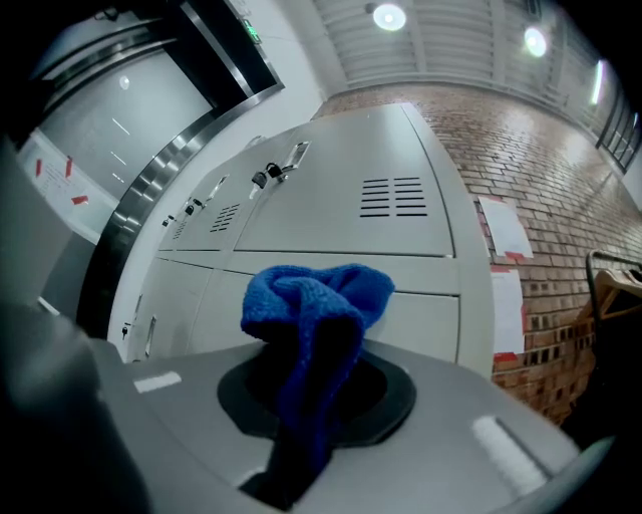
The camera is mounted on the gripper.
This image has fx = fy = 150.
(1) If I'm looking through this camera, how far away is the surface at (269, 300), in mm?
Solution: 72 mm
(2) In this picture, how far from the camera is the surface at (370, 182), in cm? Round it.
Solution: 17 cm
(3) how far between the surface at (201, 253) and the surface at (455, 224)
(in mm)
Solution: 379 mm
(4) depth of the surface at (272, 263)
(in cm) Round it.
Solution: 16 cm
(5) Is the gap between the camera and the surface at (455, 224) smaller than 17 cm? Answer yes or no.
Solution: Yes
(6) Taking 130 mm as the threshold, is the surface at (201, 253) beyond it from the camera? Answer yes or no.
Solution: Yes
